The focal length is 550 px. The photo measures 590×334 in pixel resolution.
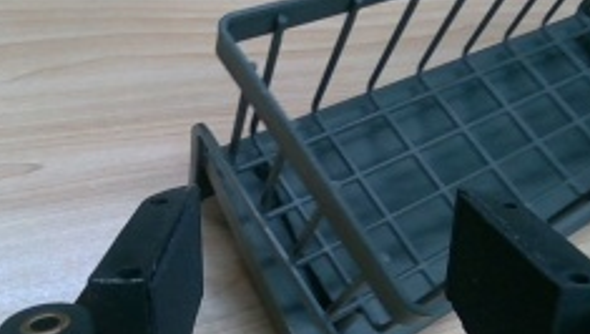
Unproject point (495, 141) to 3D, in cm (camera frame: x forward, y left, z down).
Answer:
(27.1, -9.8, -1.2)

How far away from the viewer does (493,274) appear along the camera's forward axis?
0.284 feet

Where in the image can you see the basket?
(495,111)

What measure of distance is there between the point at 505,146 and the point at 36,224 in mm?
216

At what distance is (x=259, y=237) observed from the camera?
19.7 cm

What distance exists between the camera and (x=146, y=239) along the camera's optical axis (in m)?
0.082

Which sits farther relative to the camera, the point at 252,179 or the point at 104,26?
the point at 104,26

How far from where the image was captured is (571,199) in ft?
0.840

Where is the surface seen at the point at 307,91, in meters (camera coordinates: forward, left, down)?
(0.277, -0.006, -0.037)

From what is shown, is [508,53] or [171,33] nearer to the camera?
[171,33]

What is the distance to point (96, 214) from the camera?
0.216 metres

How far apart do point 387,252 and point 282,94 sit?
0.096m

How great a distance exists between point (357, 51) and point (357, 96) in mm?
38

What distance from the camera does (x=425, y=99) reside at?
278 mm

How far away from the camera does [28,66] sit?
0.804 ft

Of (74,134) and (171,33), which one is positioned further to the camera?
(171,33)

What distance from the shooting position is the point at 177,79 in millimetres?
261

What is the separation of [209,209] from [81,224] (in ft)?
0.169
